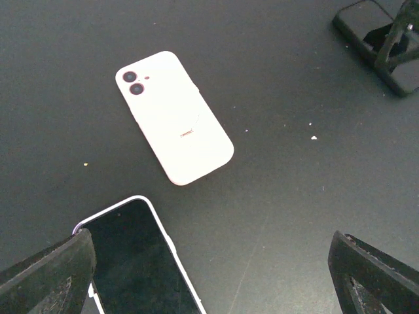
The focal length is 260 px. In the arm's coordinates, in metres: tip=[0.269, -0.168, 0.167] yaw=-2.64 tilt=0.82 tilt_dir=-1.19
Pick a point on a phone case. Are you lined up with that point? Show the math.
Phone case: at (173, 116)
Spot straight below the gripper: (191, 252)
Gap right in the picture ≈ -0.024 m
Gap up in the picture ≈ 0.137 m
Picture right, in the arm's axes = (cos(yaw), sin(yaw)) = (cos(-2.64), sin(-2.64)) = (-0.877, -0.481)
Picture up, in the arm's axes = (-sin(yaw), cos(yaw)) = (0.481, -0.877)
Move = gap right · picture right + gap up · picture up = -0.024 · (-0.877, -0.481) + 0.137 · (0.481, -0.877) = (0.087, -0.109) m
Goal = tip + move = (0.269, -0.168) + (0.087, -0.109) = (0.356, -0.277) m
Distance to move = √(0.087² + (-0.109)²) = 0.139 m
Lined up (within 0.02 m)? 0.139 ≥ 0.02, so no
